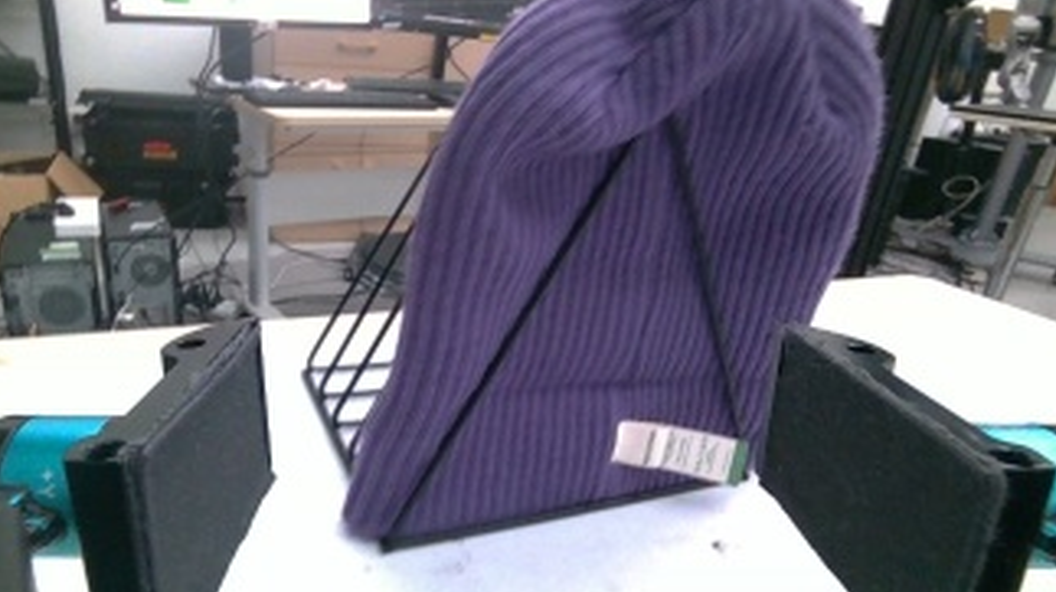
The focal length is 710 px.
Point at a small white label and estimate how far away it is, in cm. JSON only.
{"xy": [655, 446], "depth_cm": 31.9}
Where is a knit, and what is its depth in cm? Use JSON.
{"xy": [707, 44], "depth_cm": 22.3}
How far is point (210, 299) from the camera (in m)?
2.108
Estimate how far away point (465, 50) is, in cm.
265.9
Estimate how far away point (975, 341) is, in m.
0.569
